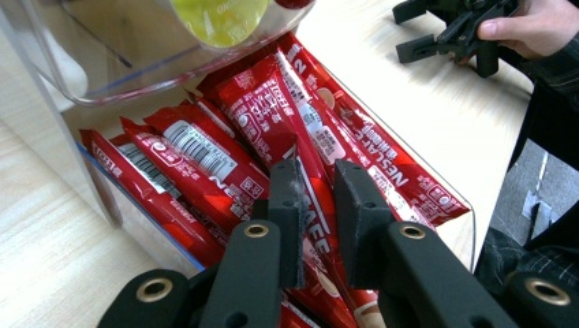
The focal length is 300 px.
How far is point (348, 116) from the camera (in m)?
0.162
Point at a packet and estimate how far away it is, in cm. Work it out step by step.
Position in the image: (145, 183)
Endpoints: (140, 204), (165, 179)
Span in pixels = √((165 − 140)² + (204 − 179)²) = 35 px
Physical span ≈ 1.3 cm
Distance = focal length × physical span / span in pixels = 300 × 1.3 / 35 = 11.1 cm
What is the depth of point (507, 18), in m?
0.302
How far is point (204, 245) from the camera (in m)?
0.106
